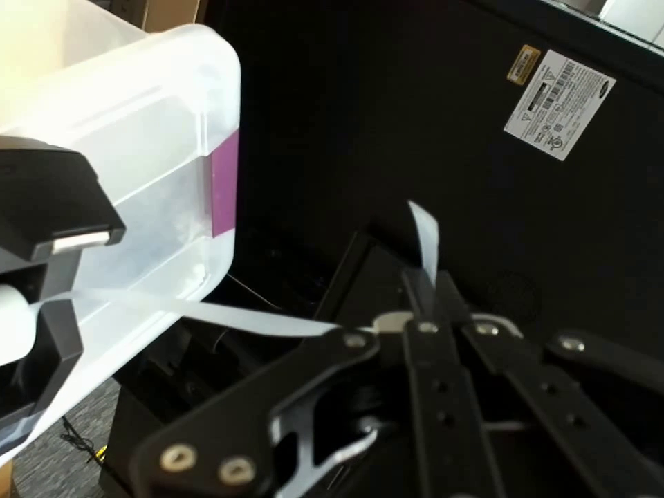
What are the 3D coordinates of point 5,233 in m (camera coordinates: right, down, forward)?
(-0.115, -0.005, 0.180)

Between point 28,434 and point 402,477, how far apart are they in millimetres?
265

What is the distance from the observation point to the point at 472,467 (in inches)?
2.90

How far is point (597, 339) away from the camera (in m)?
0.119

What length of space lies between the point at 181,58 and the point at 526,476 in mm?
278

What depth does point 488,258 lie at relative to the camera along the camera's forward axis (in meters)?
0.618

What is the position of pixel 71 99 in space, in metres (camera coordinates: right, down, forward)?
(-0.126, -0.072, 0.247)

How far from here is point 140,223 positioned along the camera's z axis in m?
0.355

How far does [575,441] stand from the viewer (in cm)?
8.1

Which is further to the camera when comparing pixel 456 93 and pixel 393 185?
pixel 393 185

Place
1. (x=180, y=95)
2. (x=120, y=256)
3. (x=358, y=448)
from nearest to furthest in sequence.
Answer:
(x=358, y=448) < (x=180, y=95) < (x=120, y=256)

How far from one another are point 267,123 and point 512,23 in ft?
1.135

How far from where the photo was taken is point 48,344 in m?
0.243

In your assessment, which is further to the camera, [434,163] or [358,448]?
[434,163]

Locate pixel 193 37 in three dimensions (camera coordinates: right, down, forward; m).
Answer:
(-0.080, -0.123, 0.296)

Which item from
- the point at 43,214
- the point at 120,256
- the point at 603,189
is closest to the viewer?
the point at 43,214

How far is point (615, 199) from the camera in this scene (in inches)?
20.78

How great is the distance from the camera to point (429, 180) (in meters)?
0.625

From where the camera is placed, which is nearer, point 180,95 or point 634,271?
point 180,95

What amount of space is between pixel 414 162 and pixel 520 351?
53.1cm

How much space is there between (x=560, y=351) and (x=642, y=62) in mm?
477

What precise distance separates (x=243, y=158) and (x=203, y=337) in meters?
0.308

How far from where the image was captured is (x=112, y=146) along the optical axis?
0.286 metres
